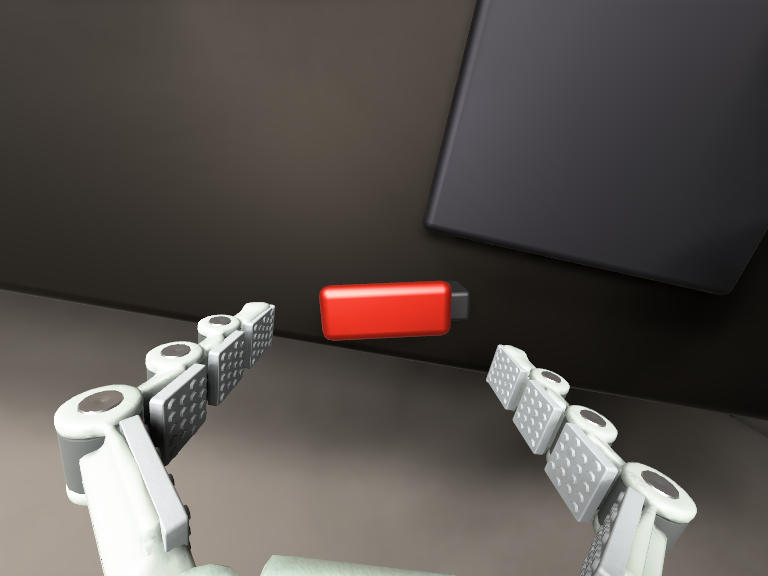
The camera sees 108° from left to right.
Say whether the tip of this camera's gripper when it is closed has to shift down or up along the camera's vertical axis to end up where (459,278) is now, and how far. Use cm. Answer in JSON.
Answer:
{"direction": "up", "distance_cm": 3.7}

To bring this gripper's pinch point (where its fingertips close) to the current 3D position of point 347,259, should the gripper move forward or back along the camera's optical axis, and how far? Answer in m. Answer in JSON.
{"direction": "forward", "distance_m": 0.075}

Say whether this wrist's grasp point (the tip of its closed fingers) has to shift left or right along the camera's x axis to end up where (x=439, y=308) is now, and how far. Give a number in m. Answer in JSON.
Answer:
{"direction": "right", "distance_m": 0.033}

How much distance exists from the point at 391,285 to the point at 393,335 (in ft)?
0.10

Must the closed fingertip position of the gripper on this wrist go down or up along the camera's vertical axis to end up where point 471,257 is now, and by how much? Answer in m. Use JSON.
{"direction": "up", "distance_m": 0.054}

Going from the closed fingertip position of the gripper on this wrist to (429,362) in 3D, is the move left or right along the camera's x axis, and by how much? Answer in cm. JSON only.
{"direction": "right", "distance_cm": 4.1}

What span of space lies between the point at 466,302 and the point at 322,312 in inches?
3.54

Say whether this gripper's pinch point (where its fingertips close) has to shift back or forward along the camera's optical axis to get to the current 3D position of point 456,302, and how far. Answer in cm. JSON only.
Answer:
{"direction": "forward", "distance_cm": 3.0}

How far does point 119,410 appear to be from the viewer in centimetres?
6.5

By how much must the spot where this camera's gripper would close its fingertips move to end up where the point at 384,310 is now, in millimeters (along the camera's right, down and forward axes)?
(0, -16, 22)

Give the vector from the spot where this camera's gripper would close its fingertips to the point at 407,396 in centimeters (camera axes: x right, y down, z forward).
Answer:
(5.1, 21.0, 47.2)

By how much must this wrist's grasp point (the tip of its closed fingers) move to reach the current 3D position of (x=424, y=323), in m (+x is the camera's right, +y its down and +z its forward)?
(0.024, -0.007, 0.026)

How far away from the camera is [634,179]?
19.7 cm

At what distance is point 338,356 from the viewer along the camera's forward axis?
0.71 meters

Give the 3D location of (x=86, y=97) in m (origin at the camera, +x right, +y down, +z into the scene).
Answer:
(-0.195, -0.125, 0.184)

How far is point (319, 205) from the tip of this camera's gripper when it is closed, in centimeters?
12.0

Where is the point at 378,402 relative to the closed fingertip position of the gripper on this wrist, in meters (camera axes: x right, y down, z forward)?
(-0.012, 0.207, 0.432)

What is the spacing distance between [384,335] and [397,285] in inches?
1.28

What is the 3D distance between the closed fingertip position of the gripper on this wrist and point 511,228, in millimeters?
129

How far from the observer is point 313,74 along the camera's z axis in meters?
0.19
